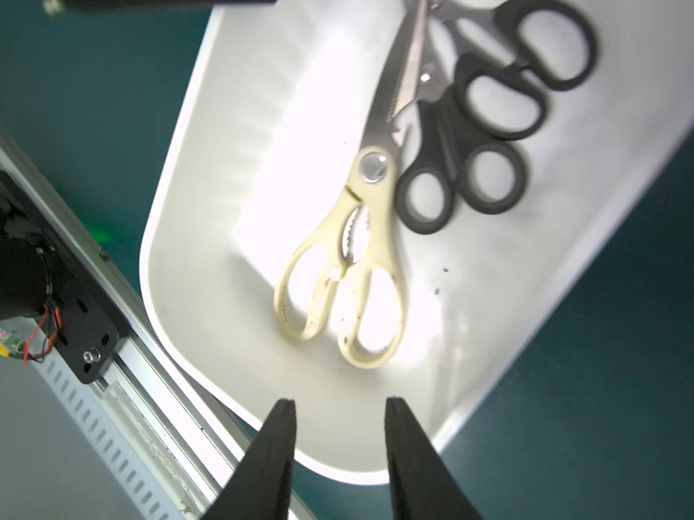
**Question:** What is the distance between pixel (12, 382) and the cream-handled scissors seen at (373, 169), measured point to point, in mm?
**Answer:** 405

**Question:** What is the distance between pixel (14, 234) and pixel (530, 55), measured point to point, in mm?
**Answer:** 400

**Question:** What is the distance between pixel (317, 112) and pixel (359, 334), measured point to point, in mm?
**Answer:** 134

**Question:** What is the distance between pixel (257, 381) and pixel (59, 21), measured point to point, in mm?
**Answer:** 319

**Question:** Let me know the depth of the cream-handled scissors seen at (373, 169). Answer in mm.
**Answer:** 173

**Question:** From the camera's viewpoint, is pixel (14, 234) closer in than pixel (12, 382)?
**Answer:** Yes.

